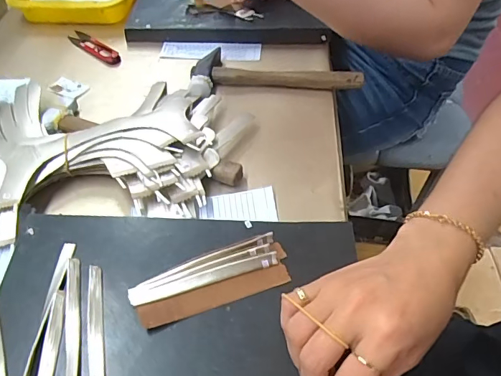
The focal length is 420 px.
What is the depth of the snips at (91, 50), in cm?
61.6
